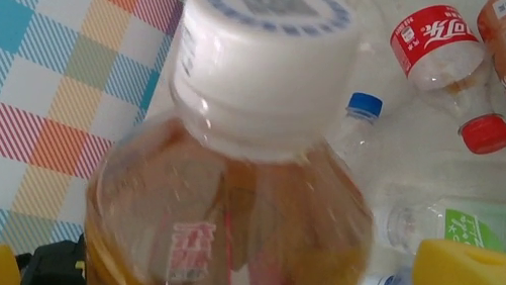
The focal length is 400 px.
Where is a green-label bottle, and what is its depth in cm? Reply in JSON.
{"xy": [480, 227], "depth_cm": 26.2}
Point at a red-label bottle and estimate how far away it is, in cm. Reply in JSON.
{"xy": [434, 40], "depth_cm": 32.8}
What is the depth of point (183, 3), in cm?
90.5
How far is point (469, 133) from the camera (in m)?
0.301
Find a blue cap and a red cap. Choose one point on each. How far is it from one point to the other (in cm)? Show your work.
Blue cap: pixel (362, 106), depth ≈ 37.8 cm
Red cap: pixel (487, 133), depth ≈ 29.2 cm
Gap in the image plane ≈ 6.4 cm
Depth gap = 37.8 - 29.2 = 8.6 cm
Total distance = sqrt(gap in the image plane^2 + depth gap^2) = sqrt(6.4^2 + 8.6^2) = 10.7 cm
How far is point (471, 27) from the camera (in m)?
0.370
